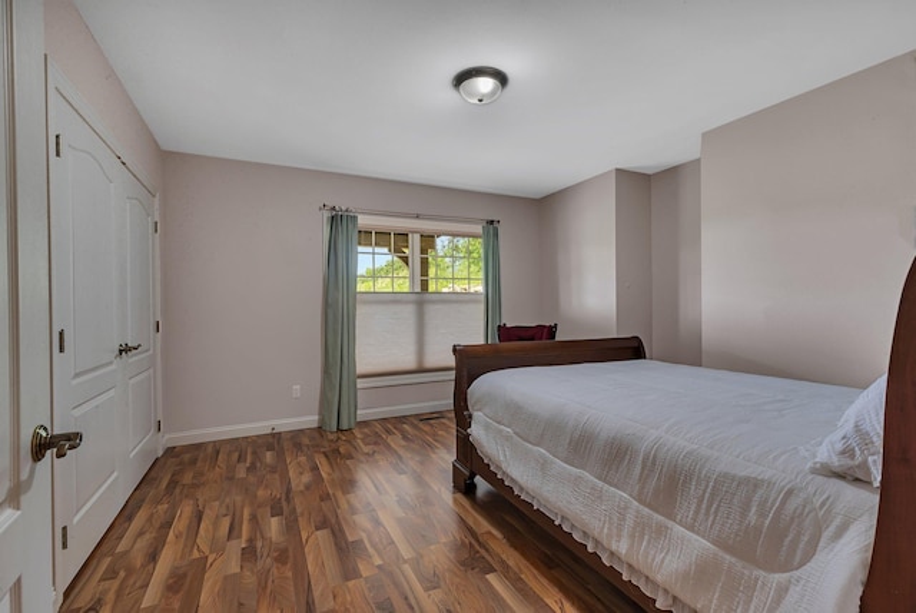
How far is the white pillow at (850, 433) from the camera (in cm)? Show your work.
Edge pixels: (885, 373), (859, 481)
Actual size: about 27.6 cm
Size in the image = sqrt((885 - 859)^2 + (481 - 373)^2) = 111 px
Focal length: about 420 px
Distance = focal length * actual size / size in the image = 420 * 27.6 / 111 = 104.4 cm
